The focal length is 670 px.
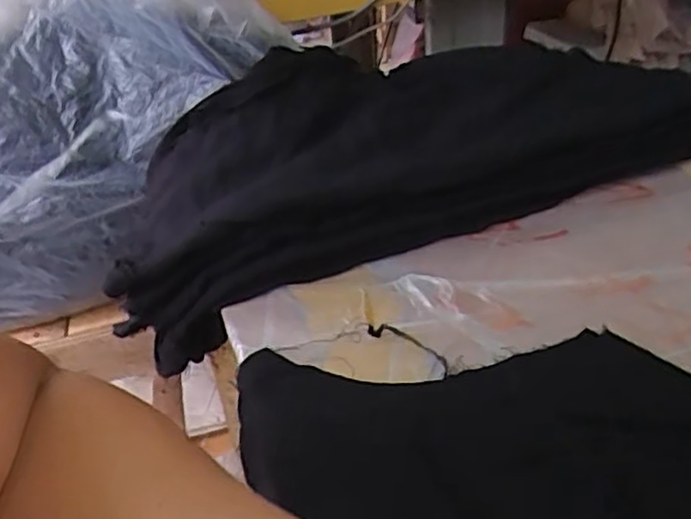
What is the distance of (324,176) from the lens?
20.79 inches

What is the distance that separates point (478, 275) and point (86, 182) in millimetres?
449

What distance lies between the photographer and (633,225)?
0.526 m

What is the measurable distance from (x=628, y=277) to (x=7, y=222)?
60.8 cm

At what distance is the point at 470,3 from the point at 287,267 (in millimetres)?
669

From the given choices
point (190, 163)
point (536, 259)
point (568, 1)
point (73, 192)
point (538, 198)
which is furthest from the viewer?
point (568, 1)

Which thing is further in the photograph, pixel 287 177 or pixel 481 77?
pixel 481 77

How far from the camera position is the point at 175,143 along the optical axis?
0.665 m

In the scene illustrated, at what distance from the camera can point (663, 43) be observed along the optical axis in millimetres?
1190

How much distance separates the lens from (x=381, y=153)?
0.573m

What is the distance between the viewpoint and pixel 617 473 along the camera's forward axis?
0.353 m

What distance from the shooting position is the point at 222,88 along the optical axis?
684 mm

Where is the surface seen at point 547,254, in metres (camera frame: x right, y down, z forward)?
(0.152, -0.004, 0.504)

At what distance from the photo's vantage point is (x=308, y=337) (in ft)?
1.481

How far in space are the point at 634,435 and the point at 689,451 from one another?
2.7 centimetres

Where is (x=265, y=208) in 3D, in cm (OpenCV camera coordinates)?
(-6.0, -3.8, 50.1)

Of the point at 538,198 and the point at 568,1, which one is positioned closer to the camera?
the point at 538,198

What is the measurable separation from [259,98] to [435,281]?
0.284 m

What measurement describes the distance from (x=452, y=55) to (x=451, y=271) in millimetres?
329

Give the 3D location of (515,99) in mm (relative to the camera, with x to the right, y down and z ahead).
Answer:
(159, -150, 626)

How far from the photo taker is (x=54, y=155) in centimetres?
70.7

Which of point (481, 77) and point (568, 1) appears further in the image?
point (568, 1)

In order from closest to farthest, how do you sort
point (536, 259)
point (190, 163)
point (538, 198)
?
point (536, 259)
point (538, 198)
point (190, 163)
